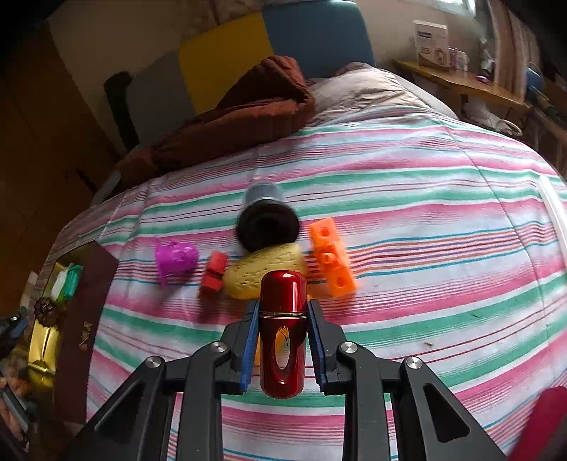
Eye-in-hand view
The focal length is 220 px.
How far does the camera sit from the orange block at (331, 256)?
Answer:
I'd estimate 16 centimetres.
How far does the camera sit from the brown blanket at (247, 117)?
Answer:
I'd estimate 29 centimetres.
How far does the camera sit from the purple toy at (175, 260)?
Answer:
I'd estimate 20 centimetres.
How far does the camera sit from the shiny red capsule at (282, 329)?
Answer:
I'd estimate 10 centimetres.
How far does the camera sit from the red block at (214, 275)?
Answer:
I'd estimate 18 centimetres.
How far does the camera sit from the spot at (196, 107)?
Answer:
I'd estimate 72 centimetres.
